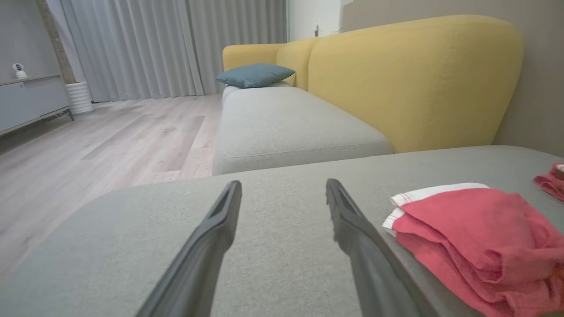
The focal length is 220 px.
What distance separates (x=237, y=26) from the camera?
318.8 centimetres

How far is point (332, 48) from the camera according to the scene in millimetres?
1150

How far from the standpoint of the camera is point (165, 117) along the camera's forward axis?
231.6 centimetres

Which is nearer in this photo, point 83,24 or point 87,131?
point 87,131

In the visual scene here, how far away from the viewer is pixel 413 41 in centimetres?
61.9

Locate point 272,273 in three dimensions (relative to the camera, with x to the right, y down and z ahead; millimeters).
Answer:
(-10, 111, 224)

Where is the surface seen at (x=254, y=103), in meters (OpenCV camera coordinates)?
(-0.133, -0.308, 1.025)

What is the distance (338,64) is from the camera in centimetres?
107.2

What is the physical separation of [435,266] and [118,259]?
1.125 feet

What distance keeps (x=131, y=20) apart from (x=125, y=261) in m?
3.894

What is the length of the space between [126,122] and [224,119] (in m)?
1.862

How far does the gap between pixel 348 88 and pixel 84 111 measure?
3.159 m

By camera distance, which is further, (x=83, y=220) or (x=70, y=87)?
(x=70, y=87)

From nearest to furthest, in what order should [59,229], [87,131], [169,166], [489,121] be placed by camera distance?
1. [59,229]
2. [489,121]
3. [169,166]
4. [87,131]

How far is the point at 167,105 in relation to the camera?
280.9 cm

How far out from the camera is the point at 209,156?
1.403 m

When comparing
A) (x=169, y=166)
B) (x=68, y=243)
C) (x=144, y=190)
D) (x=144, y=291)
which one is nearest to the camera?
(x=144, y=291)

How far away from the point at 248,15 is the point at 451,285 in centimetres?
386.3

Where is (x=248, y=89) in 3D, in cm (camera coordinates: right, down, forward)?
(-22.8, -53.4, 145.7)

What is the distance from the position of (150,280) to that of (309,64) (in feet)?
5.155

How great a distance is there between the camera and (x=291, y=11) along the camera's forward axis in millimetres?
2863

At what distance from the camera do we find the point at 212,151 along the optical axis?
1.468m

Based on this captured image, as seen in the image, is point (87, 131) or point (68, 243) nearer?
point (68, 243)
